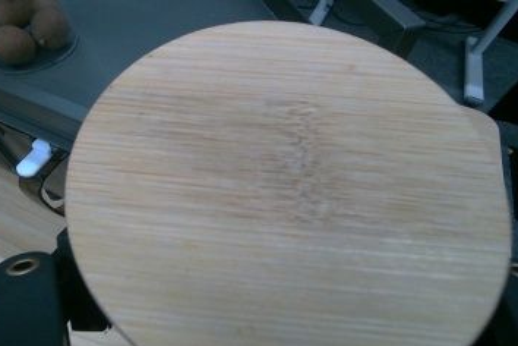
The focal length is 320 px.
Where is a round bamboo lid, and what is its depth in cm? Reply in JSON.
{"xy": [287, 191], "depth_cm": 6.5}
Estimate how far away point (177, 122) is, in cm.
7.1
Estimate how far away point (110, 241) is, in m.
0.062
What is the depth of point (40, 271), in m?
0.071
